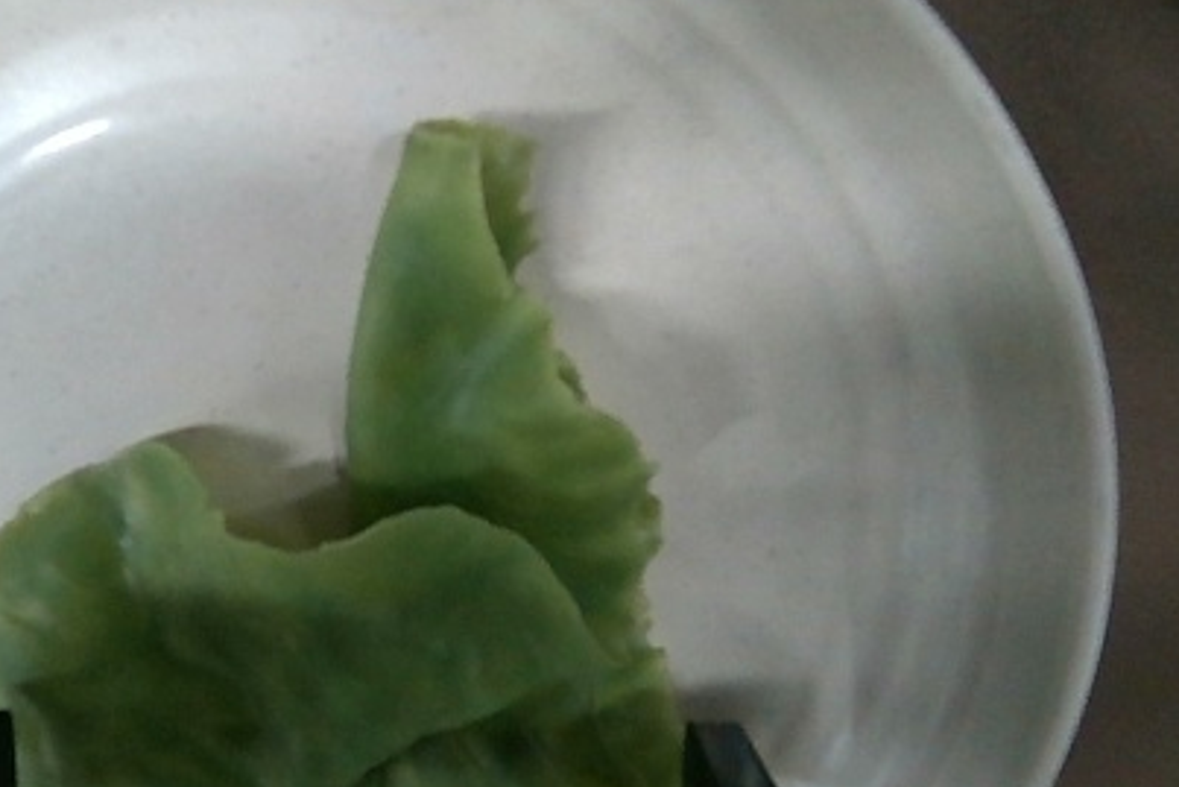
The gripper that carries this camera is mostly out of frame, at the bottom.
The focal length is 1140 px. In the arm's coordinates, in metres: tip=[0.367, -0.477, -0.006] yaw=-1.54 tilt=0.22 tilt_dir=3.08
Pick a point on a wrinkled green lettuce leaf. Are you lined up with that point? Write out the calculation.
Wrinkled green lettuce leaf: pixel (349, 785)
Spot straight below the gripper: (350, 774)
Gap right in the picture: about 0.001 m
Gap up in the picture: about 0.010 m
Picture right, in the arm's axes = (cos(yaw), sin(yaw)) = (cos(-1.54), sin(-1.54)) = (0.031, -1.000)
Picture up, in the arm's axes = (-sin(yaw), cos(yaw)) = (1.000, 0.031)
Move = gap right * picture right + gap up * picture up = 0.001 * (0.031, -1.000) + 0.010 * (1.000, 0.031) = (0.010, -0.001) m
Target = tip + move = (0.367, -0.477) + (0.010, -0.001) = (0.377, -0.478) m
Distance to move = sqrt(0.010^2 + (-0.001)^2) = 0.010 m
Lined up (within 0.02 m)? 0.010 < 0.02, so yes
